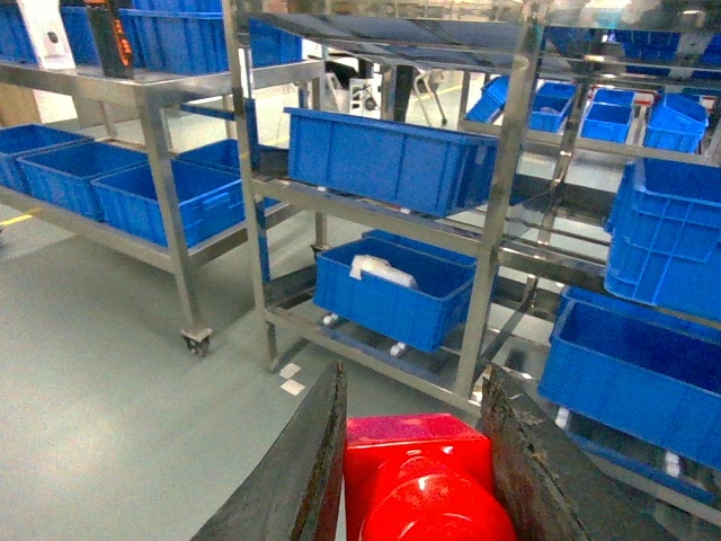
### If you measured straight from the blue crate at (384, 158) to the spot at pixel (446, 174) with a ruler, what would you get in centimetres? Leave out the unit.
14.9

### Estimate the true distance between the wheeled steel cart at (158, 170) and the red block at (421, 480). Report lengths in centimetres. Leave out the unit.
134.9

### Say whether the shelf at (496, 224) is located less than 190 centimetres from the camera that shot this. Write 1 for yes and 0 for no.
1

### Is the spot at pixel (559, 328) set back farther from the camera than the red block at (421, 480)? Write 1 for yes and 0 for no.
1

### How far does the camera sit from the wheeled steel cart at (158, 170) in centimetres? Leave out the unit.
124.4

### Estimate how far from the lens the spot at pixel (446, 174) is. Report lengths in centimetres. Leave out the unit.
95.0

